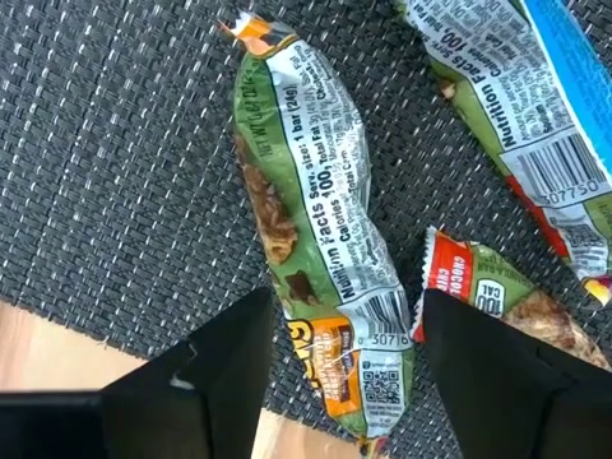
Input: Depth to the spot at pixel (167, 233), please.
Options: 238 mm | 126 mm
Output: 126 mm
Input: Depth reading at the spot at pixel (233, 277)?
Options: 63 mm | 131 mm | 270 mm
Output: 131 mm
Input: I'd like the distance from the camera to the spot at pixel (365, 168).
Options: 107 mm | 227 mm
Output: 107 mm
Input: How far away does the spot at pixel (83, 98) sit from the point where this was shot?
Options: 66 mm | 115 mm
Output: 115 mm
Input: Now determine: the spot at pixel (35, 338) or the spot at pixel (260, 212), which is farther from the camera?
Options: the spot at pixel (35, 338) | the spot at pixel (260, 212)
Output: the spot at pixel (35, 338)
Input: Tell me the distance from the viewpoint to the spot at pixel (153, 29).
Options: 156 mm | 220 mm | 111 mm
Output: 111 mm
Input: How far does the spot at pixel (83, 98) sit from the spot at pixel (35, 338)?
Options: 22 mm | 42 mm | 79 mm
Output: 79 mm
